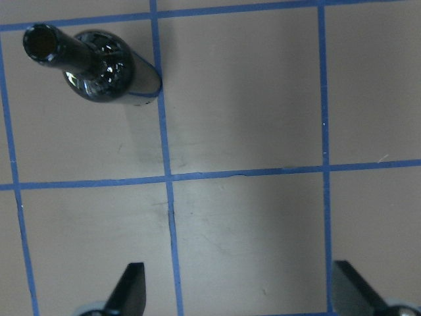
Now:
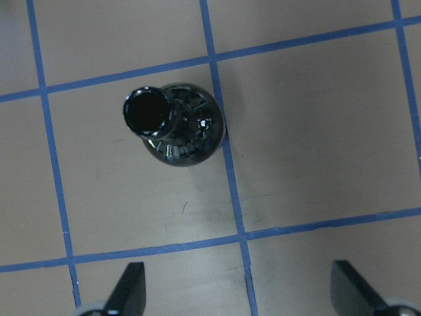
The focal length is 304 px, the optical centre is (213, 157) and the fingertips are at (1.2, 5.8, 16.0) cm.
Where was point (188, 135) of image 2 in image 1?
[96, 72]
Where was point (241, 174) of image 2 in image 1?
[171, 124]
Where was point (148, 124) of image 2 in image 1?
[41, 52]
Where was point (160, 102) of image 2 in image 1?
[52, 36]
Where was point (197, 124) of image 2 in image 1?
[104, 65]
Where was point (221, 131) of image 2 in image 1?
[132, 76]
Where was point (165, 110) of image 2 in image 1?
[54, 42]
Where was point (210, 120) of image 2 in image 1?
[122, 65]
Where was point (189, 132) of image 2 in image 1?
[97, 70]
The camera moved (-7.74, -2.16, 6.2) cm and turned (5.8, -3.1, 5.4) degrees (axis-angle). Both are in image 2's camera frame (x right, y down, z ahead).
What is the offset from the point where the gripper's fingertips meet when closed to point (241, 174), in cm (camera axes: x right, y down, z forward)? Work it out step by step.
Match in image 1: (171, 124)
Lens distortion: small
Corrected for the turn = (171, 124) rotated by (-5.8, 3.1, -5.4) degrees = (186, 158)
Parallax in x = 186 - 241 = -55 px
Pixels from centre = 186 - 213 = -27 px
Depth = (focal length × move right - pixels from centre × move ahead) / parallax = (304 × (-7.74) - (-27) × 6.2) / (-55) = (-2352.96 - (-167.4)) / (-55) = -2185.56 / (-55) = 39.7 cm
Right of the camera = (x - centre x) × depth / focal length = (241 - 213) × 39.7 / 304 = 3.7 cm
Down from the camera = (y - centre y) × depth / focal length = (174 - 157) × 39.7 / 304 = 2.2 cm
Offset = (right, down, depth) - fingertips = (3.7, 2.2, 39.7) - (1.2, 5.8, 16.0) = (2.5, -3.6, 23.7) cm
Between the fingers? no
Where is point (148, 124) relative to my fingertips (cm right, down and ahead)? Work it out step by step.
Match in image 1: (41, 52)
Lens distortion: small
Corrected for the turn = (41, 52) rotated by (-5.8, 3.1, -5.4) degrees = (59, 103)
Parallax in x = 59 - 148 = -89 px
Pixels from centre = 59 - 213 = -154 px
Depth = (focal length × move right - pixels from centre × move ahead) / parallax = (304 × (-7.74) - (-154) × 6.2) / (-89) = (-2352.96 - (-954.8)) / (-89) = -1398.16 / (-89) = 15.7 cm
Right of the camera = (x - centre x) × depth / focal length = (148 - 213) × 15.7 / 304 = -3.4 cm
Down from the camera = (y - centre y) × depth / focal length = (124 - 157) × 15.7 / 304 = -1.7 cm
Offset = (right, down, depth) - fingertips = (-3.4, -1.7, 15.7) - (1.2, 5.8, 16.0) = (-4.6, -7.5, -0.3) cm
Between the fingers? no
